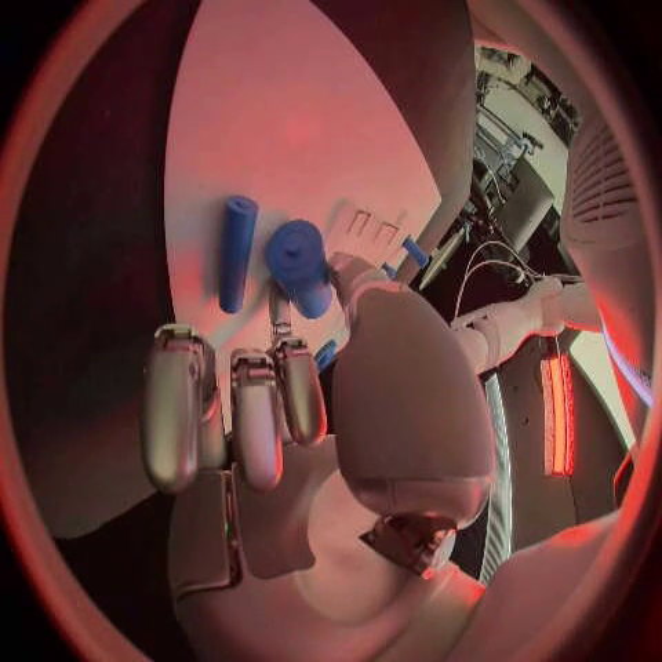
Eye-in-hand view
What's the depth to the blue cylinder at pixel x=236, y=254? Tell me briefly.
I'd say 7.3 cm.
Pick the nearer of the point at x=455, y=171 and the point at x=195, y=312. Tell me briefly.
The point at x=195, y=312 is closer.
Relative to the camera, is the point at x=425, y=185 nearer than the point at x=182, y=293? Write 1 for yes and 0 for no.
0
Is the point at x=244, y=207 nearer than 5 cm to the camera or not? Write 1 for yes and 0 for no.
0
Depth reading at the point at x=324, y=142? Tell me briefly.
Estimated at 7.8 cm.
